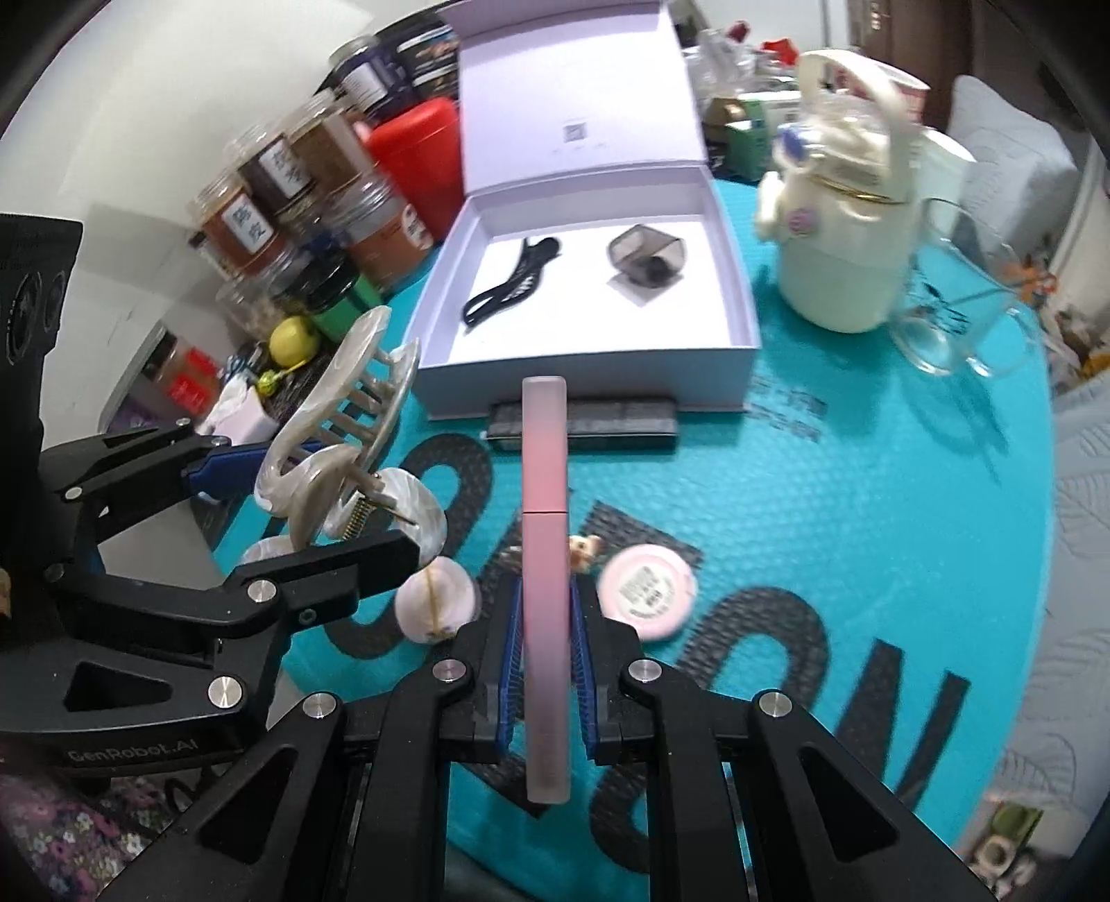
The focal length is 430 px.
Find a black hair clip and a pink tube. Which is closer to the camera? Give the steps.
Black hair clip: at (538, 254), depth ≈ 33.0 cm
Pink tube: at (545, 393), depth ≈ 12.4 cm
Depths: 12.4 < 33.0
Closer: pink tube
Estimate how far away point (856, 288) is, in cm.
19.7
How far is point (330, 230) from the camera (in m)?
0.33
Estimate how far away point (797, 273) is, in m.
0.22
